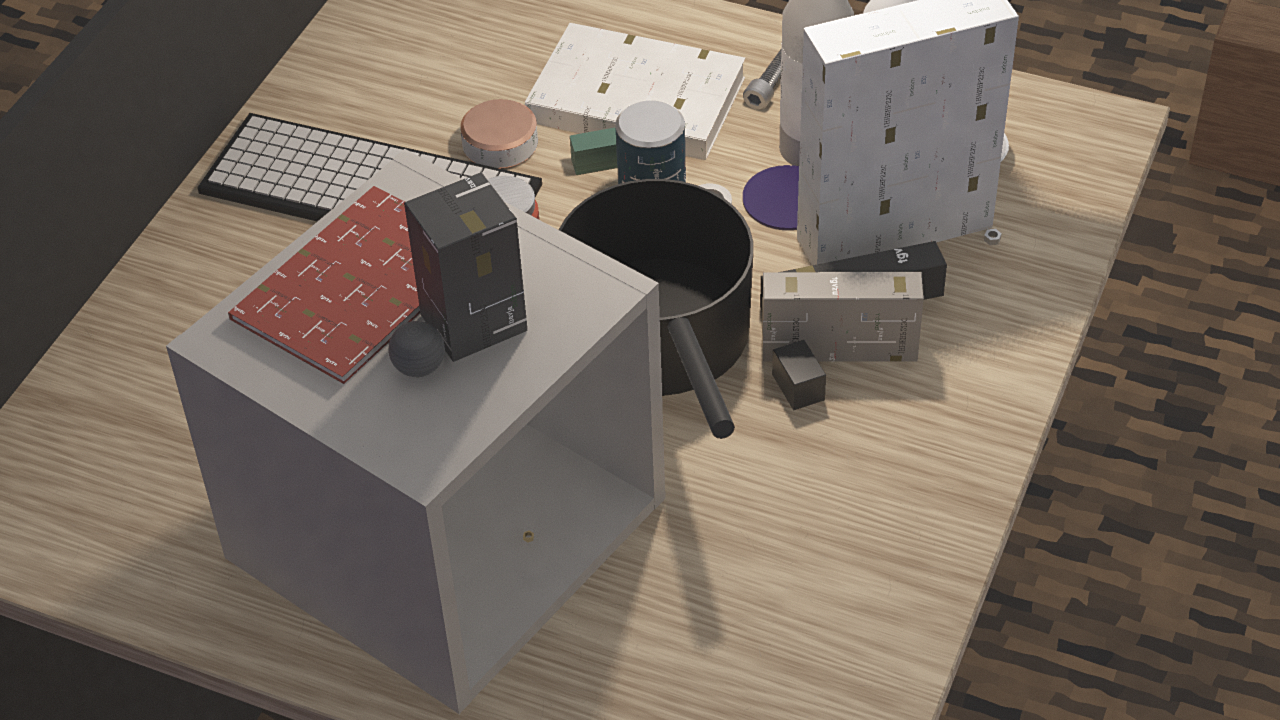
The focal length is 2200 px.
Operator: In this picture, how far from the camera is the pot @ x=688, y=273? Tell me briefly.
Robot: About 7.7 feet.
Operator: Looking at this photo, what's the depth of the book @ x=633, y=75? Answer in a sentence.
Robot: It's about 8.2 feet away.
Operator: Seen from the camera, which is farther off, the box @ x=467, y=265 or the point at x=129, y=12? Answer in a sentence.
Robot: It would be the point at x=129, y=12.
Operator: i need the depth for the point at x=502, y=610
Answer in a sentence.
Robot: It's about 6.7 feet away.
Operator: How far into the scene is the point at x=543, y=412, counting from the camera? Tell me briefly.
Robot: Estimated at 7.0 feet.
Operator: ok so the point at x=531, y=103 and the point at x=1205, y=505, which one is further away from the camera in this shot
Answer in a sentence.
Robot: I think the point at x=1205, y=505.
Operator: What depth would a depth sensor at the camera report for the point at x=215, y=336? Answer in a sentence.
Robot: That's 6.2 feet.
